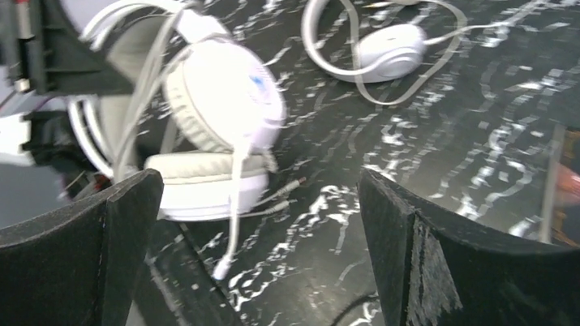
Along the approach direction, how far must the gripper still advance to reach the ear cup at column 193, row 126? It's 9.0 centimeters.
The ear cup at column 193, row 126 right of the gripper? no
